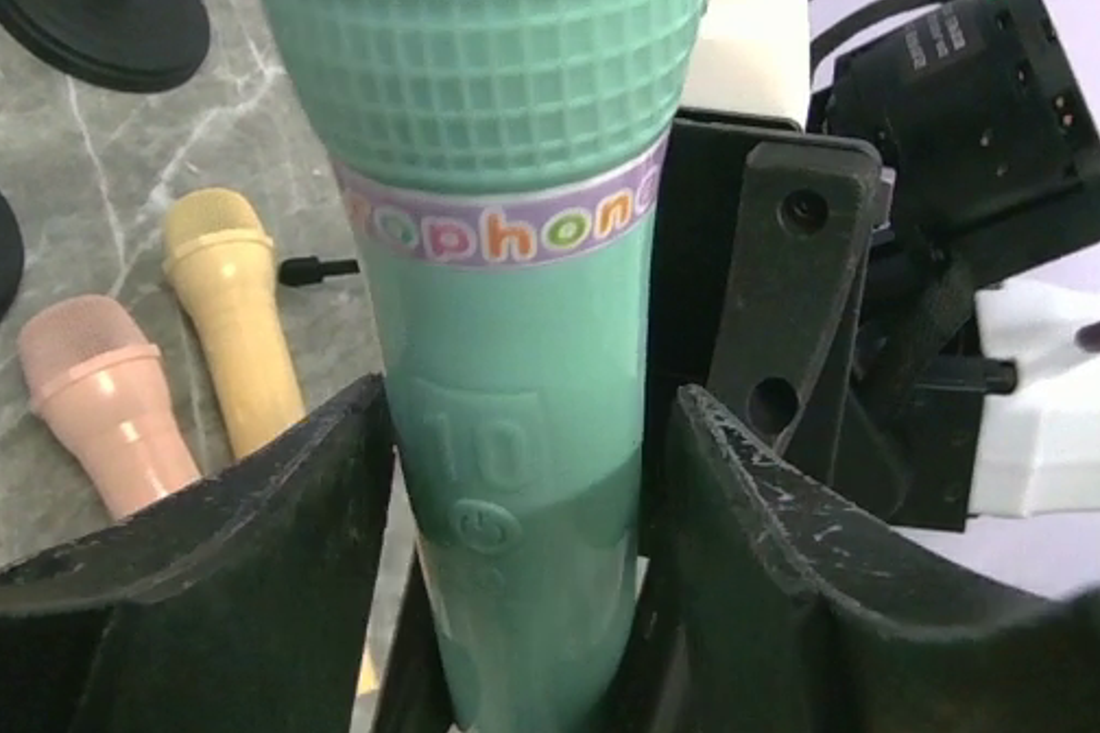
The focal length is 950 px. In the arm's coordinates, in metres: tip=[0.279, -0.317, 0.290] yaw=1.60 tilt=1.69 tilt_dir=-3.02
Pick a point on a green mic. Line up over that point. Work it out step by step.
Green mic: pixel (487, 88)
Where the gripper would land: below the picture
Error right in the picture: about -0.045 m
Error up in the picture: about -0.026 m (measured in the arm's xy plane; from this camera angle, the point appears above the landing spot)
Picture right, in the arm's axes = (cos(yaw), sin(yaw)) = (cos(1.60), sin(1.60)) = (-0.029, 1.000)
Picture up, in the arm's axes = (-sin(yaw), cos(yaw)) = (-1.000, -0.029)
Move = error right * picture right + error up * picture up = -0.045 * (-0.029, 1.000) + (-0.026) * (-1.000, -0.029) = (0.027, -0.044) m
Target = tip + move = (0.279, -0.317) + (0.027, -0.044) = (0.306, -0.361) m
Distance to move = sqrt(0.027^2 + (-0.044)^2) = 0.052 m
Lined up before the move (within 0.02 m)? 0.052 >= 0.02, so no
